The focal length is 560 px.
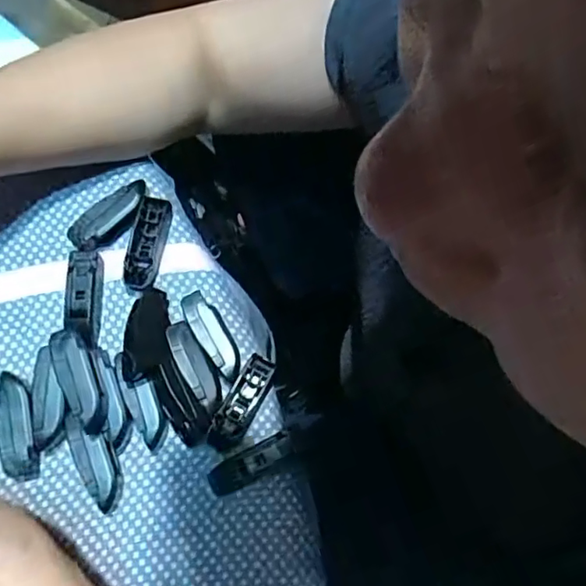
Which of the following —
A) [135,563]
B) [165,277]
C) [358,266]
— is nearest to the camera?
[135,563]

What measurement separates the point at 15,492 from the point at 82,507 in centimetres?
3.7

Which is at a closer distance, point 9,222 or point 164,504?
point 164,504

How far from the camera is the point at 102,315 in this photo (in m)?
0.329

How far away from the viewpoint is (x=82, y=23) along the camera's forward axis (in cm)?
112.3

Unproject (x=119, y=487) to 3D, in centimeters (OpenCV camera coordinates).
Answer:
(-9.4, 10.5, 30.4)

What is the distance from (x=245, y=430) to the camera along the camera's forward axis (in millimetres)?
312

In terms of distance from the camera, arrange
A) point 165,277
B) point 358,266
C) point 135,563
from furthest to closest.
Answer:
point 358,266
point 165,277
point 135,563

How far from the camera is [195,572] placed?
0.293m

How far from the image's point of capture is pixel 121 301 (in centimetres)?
33.1

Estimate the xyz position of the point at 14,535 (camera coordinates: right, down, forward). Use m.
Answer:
(-0.117, 0.102, 0.236)

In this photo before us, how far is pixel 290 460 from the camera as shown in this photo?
31.0 cm

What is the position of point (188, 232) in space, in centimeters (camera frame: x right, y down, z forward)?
(-6.4, -3.7, 34.7)

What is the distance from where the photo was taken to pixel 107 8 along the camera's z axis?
103.5 cm

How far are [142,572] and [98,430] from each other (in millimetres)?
77

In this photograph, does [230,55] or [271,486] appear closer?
[271,486]

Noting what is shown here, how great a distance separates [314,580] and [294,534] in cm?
2.5

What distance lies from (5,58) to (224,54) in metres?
0.158

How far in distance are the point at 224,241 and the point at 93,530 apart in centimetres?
77.6

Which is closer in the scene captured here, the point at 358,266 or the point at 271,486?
the point at 271,486

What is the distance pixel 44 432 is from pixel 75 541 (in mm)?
61

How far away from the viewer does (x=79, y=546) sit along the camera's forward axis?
0.296 meters

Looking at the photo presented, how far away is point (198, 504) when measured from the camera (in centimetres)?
30.3
